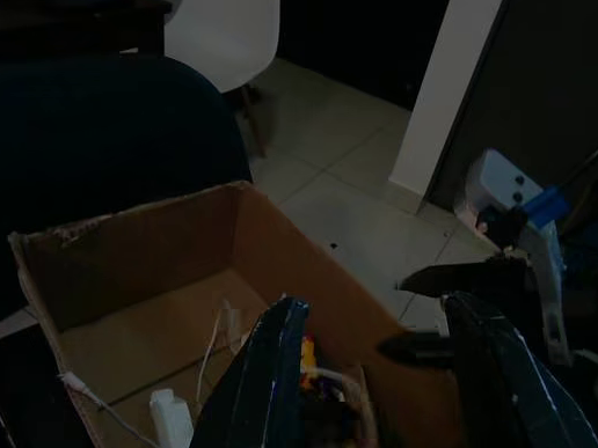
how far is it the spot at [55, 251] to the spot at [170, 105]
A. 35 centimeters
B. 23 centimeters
B
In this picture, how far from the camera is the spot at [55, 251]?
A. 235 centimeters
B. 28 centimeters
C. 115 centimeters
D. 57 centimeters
D
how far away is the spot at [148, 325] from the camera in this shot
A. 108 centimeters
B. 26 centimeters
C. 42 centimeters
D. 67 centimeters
D
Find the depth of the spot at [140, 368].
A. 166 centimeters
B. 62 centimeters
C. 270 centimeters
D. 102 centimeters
B
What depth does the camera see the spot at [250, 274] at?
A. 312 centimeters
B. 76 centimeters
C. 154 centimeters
B
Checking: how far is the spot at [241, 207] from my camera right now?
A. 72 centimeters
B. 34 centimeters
A
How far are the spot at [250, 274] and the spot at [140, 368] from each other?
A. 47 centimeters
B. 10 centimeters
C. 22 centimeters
C
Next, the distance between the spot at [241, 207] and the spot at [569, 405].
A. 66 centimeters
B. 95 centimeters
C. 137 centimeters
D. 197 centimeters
A
